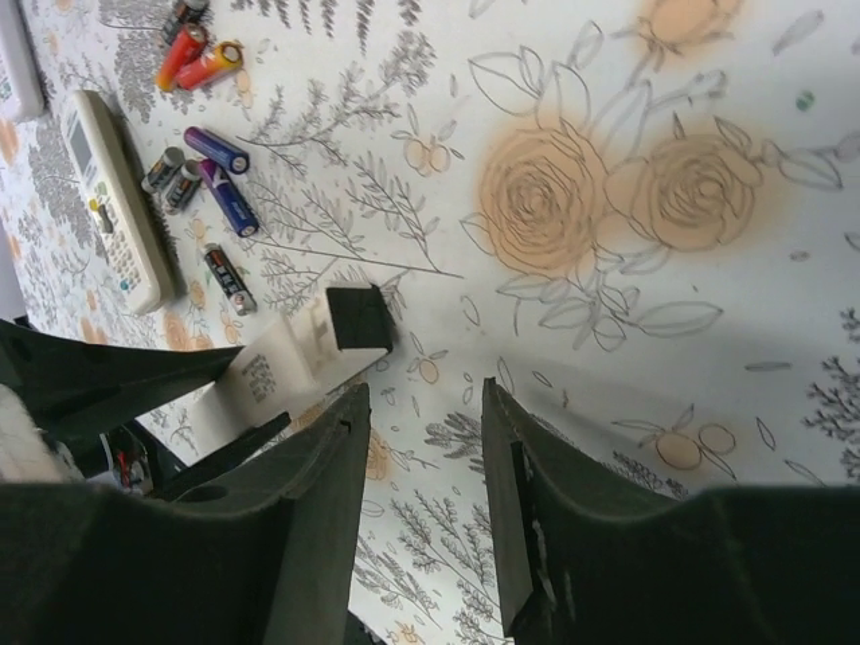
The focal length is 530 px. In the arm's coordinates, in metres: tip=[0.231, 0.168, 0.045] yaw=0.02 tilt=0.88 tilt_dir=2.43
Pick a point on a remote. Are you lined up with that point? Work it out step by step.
Remote: pixel (114, 200)
Where the gripper would land, going straight down: (497, 361)
Error right in the picture ≈ -0.253 m
Error up in the picture ≈ 0.037 m
Picture right, in the arm's axes = (cos(yaw), sin(yaw)) = (cos(0.02), sin(0.02)) = (1.000, 0.020)
Picture up, in the arm's axes = (-sin(yaw), cos(yaw)) = (-0.020, 1.000)
Move = error right × picture right + error up × picture up = -0.253 × (1.000, 0.020) + 0.037 × (-0.020, 1.000) = (-0.254, 0.032) m
Target = tip + move = (0.231, 0.168) + (-0.254, 0.032) = (-0.023, 0.200) m
Distance to move = √((-0.254)² + 0.032²) = 0.256 m
Lined up (within 0.02 m)? 0.256 ≥ 0.02, so no
